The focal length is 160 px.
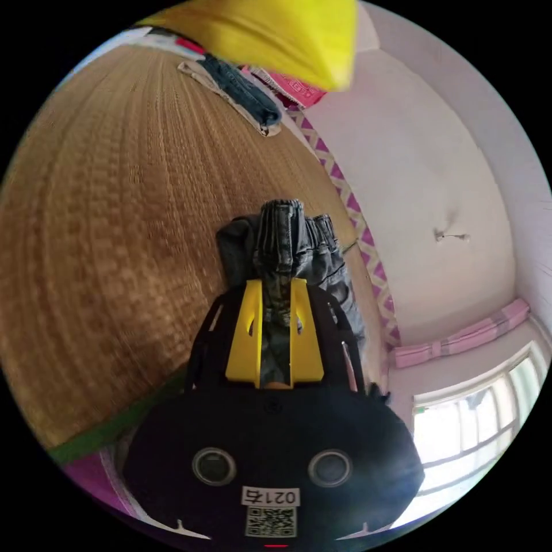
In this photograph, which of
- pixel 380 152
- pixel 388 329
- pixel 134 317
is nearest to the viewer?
pixel 134 317

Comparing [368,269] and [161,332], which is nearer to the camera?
[161,332]

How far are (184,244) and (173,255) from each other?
0.99 inches

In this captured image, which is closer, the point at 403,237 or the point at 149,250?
the point at 149,250

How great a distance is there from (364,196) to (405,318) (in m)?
2.200

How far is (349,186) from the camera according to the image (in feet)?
7.077

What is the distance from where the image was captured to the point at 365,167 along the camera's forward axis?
1936 mm

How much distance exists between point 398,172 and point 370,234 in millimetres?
1144

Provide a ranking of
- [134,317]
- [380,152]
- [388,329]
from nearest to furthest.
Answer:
[134,317] < [380,152] < [388,329]

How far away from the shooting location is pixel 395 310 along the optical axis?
2.363m

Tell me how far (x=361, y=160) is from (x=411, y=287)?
86.81 inches

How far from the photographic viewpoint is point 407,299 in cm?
223.4

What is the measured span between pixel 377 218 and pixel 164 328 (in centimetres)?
277.2

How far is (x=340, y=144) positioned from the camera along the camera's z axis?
196.0cm

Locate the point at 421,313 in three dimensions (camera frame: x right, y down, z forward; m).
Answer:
(2.568, 0.567, 2.177)

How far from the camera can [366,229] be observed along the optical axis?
2.243 metres

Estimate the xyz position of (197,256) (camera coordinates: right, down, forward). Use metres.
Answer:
(-0.116, -0.035, 0.216)

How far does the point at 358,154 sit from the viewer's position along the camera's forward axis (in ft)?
6.264

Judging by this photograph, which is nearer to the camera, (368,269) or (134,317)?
(134,317)

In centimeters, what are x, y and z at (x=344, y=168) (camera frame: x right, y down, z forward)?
(106.2, -179.2, 208.4)

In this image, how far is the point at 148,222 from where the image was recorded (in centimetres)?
18.0

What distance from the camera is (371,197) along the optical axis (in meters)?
2.063

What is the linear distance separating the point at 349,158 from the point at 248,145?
8.314 ft
